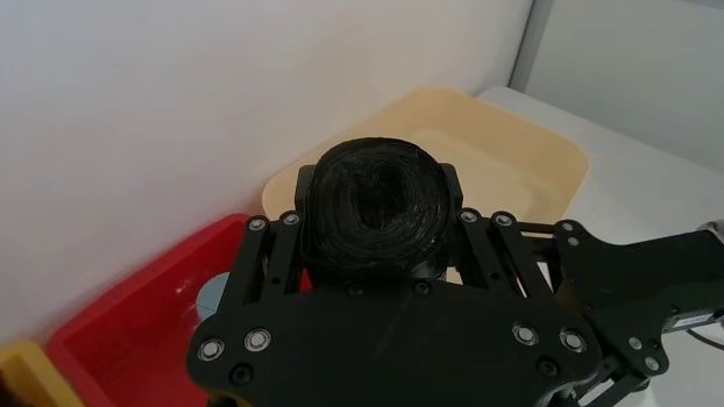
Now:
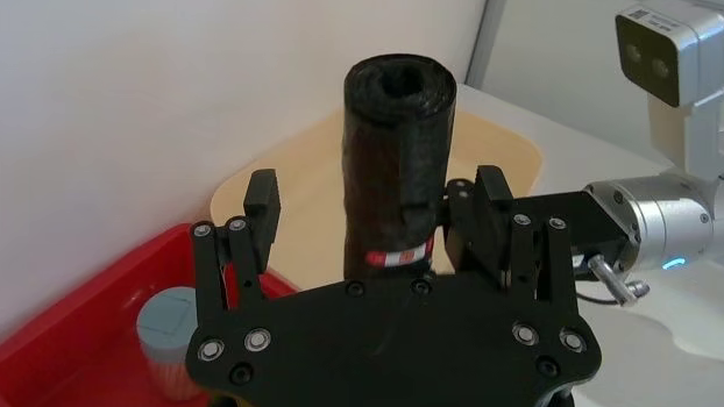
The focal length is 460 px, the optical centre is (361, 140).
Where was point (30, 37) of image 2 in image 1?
[114, 35]
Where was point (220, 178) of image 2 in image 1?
[271, 172]
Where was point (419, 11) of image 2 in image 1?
[465, 13]
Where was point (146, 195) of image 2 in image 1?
[204, 185]
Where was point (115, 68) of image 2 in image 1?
[184, 64]
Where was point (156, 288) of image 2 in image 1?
[211, 273]
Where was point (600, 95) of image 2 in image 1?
[650, 100]
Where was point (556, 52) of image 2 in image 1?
[605, 56]
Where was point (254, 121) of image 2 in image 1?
[304, 118]
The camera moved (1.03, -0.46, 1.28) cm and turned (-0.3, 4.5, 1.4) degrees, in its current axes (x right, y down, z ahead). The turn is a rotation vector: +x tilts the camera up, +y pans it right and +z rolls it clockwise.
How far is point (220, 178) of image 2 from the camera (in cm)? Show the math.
In image 1: (271, 172)
Lens distortion: small
With the camera's turn undone = (271, 172) rotated by (0.3, -4.5, -1.4) degrees = (234, 173)
Shift in x = 234 − 220 = 14 px
Pixels from centre = 234 − 361 = -127 px
Depth = (focal length × move right − pixels from centre × move ahead) ÷ shift = (460 × 1.03 − (-127) × 1.28) ÷ 14 = (473.8 − (-162.56)) ÷ 14 = 636.36 ÷ 14 = 45.5 cm
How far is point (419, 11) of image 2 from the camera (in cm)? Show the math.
In image 1: (465, 13)
Lens distortion: small
With the camera's turn undone = (465, 13) rotated by (0.3, -4.5, -1.4) degrees = (425, 10)
Shift in x = 425 − 419 = 6 px, too small to triangulate
Depth by eye ≈ 64.2 cm
